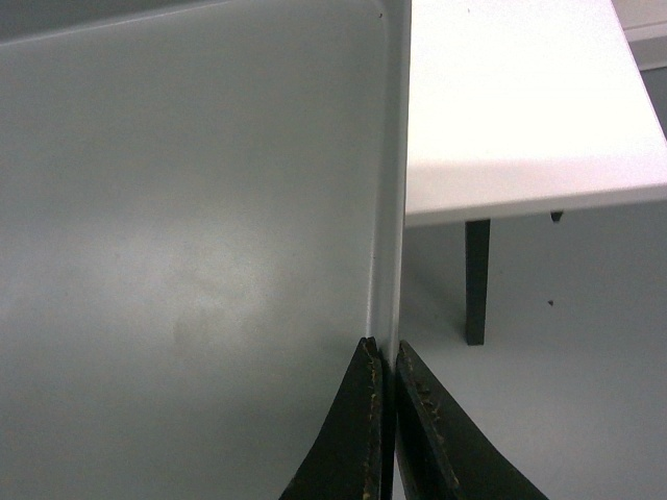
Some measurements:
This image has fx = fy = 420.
Operator: Going by depth from the camera, is pixel (599,156) the nearer one relative to pixel (455,433)? (yes/no)
Robot: No.
Operator: How far does the camera sit from pixel (574,15) (inches)?
Robot: The camera is 12.1 inches from pixel (574,15).
Operator: What is the true 3D distance from pixel (205,451) to pixel (62,22) (inches)?
Robot: Close to 7.3 inches.
Operator: Pixel (62,22) is how far from the camera (inches)?
Robot: 7.0 inches, roughly.
